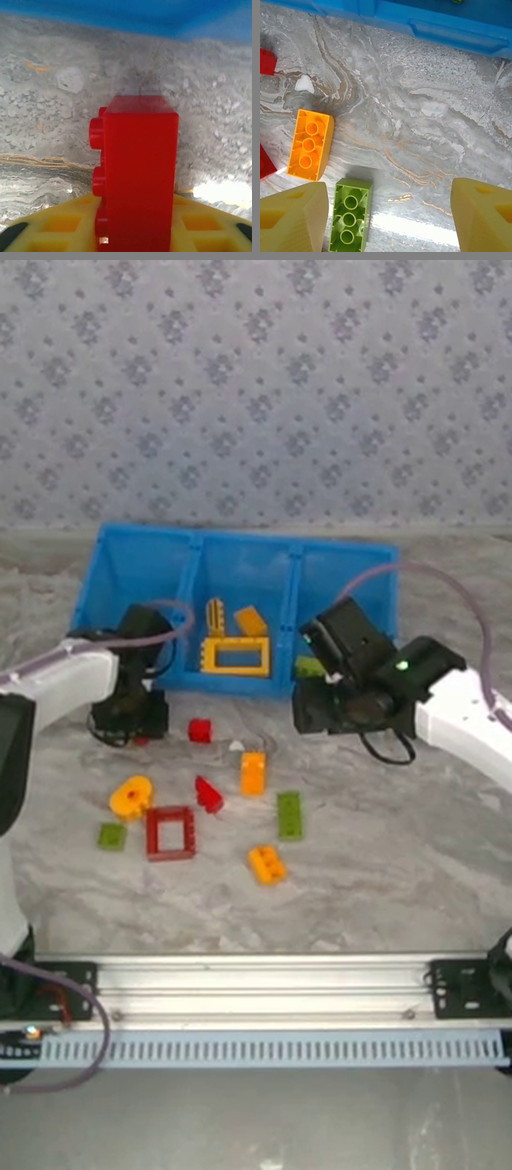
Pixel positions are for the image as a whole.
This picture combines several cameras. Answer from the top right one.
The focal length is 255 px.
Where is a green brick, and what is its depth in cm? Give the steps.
Position in the image: (349, 213)
Edges: (332, 214), (369, 218)
Size in pixels = √((369 − 332)² + (218 − 214)²) = 37 px
Physical size ≈ 3.4 cm
Distance from the camera = focal length × physical size / size in pixels = 255 × 3.4 / 37 = 23.4 cm
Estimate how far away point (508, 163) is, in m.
0.230
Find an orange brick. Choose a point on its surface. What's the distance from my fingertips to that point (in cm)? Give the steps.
Where the fingertips would meet: at (389, 192), depth ≈ 9.3 cm
Orange brick: at (310, 145), depth ≈ 23.8 cm
Forward = object depth − fingertip depth = 23.8 − 9.3 = 14.5 cm
Right of the fingertips ≈ -7.2 cm
Down from the fingertips ≈ 1.0 cm
Total distance = √(forward² + right² + down²) = √(14.5² + (-7.2)² + 1.0²) = 16.2 cm
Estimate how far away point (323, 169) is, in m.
0.247
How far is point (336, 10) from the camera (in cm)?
20.3
